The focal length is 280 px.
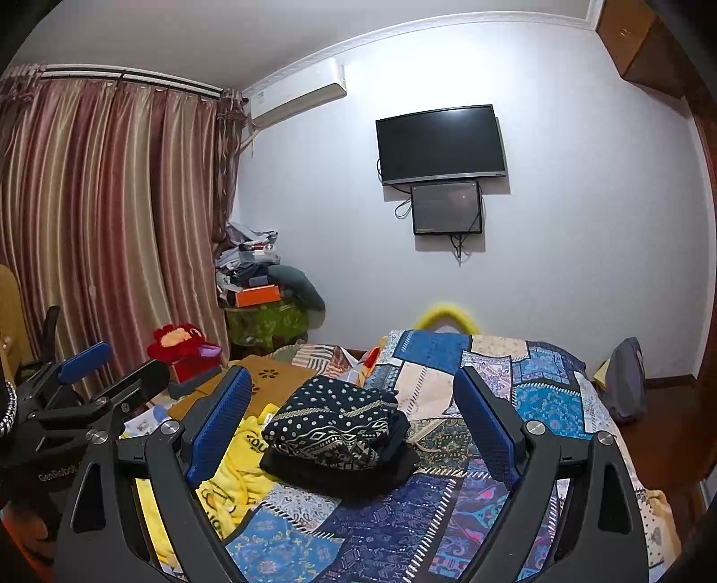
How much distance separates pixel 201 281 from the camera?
173.2 cm

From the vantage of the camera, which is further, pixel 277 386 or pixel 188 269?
pixel 188 269

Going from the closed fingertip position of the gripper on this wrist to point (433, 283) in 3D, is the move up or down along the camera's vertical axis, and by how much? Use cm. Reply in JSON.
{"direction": "up", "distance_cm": 11.8}

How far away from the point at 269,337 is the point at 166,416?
0.942 m

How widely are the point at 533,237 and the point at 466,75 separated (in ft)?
3.520

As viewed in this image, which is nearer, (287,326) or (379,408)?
(379,408)

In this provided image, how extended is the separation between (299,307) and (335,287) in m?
0.302

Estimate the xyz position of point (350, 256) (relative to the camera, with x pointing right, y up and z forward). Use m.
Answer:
(0.005, 0.270, 1.821)

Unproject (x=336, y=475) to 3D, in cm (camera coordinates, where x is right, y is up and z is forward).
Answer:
(-2.3, -31.6, 41.7)

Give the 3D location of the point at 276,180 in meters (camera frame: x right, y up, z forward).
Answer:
(-0.574, 0.918, 1.989)

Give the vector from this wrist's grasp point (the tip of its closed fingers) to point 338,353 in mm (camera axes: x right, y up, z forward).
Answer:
(-53, -218, 1105)

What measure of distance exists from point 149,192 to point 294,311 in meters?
1.332

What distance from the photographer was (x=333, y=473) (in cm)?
42.0

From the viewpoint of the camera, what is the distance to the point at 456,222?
137.4 centimetres

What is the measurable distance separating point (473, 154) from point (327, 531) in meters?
1.633

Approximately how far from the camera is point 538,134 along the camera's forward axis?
1.075m

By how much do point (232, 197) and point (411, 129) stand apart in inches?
61.65

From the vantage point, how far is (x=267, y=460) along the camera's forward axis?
46.6 cm

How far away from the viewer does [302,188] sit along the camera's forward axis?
189.2 centimetres

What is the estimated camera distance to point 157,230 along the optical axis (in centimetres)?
149.5

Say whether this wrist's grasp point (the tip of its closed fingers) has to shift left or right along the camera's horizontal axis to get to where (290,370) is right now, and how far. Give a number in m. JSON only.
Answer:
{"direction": "left", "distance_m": 0.237}

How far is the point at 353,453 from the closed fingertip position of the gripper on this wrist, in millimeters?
324

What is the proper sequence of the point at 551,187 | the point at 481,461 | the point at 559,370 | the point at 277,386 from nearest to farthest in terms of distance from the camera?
the point at 481,461 → the point at 559,370 → the point at 277,386 → the point at 551,187

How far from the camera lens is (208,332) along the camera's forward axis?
1.752m

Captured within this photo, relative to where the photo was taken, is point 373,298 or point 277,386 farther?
point 373,298

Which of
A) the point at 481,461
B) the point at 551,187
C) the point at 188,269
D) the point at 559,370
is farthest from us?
the point at 188,269

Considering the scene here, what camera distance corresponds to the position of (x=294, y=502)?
15.59 inches
